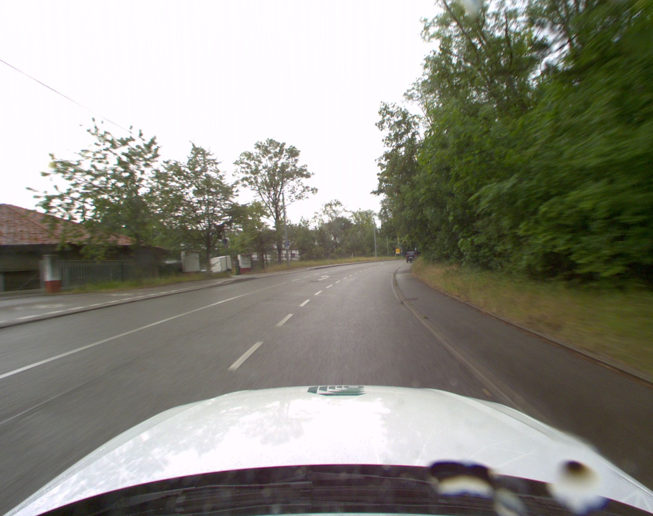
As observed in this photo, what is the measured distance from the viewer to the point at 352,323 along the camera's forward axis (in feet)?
25.1

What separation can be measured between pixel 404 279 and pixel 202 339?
14.1 meters

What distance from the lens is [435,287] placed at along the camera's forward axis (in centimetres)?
1288

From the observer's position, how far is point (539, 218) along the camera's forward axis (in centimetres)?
710

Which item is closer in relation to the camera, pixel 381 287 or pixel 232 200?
pixel 381 287

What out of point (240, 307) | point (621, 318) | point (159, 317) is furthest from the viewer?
point (240, 307)

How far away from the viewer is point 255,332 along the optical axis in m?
6.90

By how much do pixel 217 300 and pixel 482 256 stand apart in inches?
353

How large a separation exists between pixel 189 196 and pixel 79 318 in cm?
1687

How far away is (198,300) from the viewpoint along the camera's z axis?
460 inches

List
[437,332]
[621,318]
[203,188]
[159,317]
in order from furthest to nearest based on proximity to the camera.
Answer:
[203,188]
[159,317]
[437,332]
[621,318]

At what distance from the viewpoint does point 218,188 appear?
22724 millimetres

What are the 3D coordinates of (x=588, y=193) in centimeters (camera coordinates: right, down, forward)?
(389, -94, 505)

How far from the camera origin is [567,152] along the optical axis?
19.9ft

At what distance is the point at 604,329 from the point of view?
186 inches

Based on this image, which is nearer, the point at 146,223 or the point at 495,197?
the point at 495,197

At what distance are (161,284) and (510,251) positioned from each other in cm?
1649

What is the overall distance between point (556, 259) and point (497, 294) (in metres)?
1.57

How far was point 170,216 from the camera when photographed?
859 inches

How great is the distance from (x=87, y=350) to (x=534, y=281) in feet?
31.8

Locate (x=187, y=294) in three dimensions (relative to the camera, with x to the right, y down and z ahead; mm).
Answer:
(-5485, 1422, 13703)

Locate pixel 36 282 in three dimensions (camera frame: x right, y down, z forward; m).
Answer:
(-16.07, 1.35, 19.37)

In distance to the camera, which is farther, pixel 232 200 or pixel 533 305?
pixel 232 200
